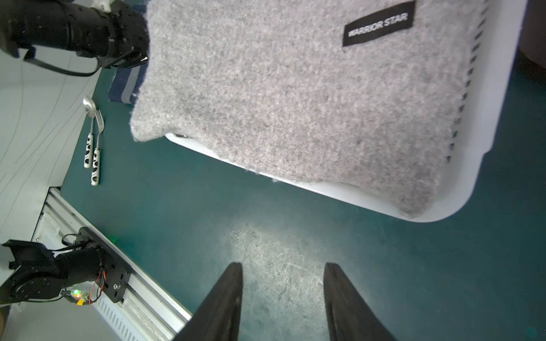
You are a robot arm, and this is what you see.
Relative to where the gripper currently aims, the black label @ (380, 23) lies 7.3 centimeters to the right and 11.5 centimeters up.
The gripper's remaining advance to be level with the black label @ (380, 23) is 11.0 centimeters.
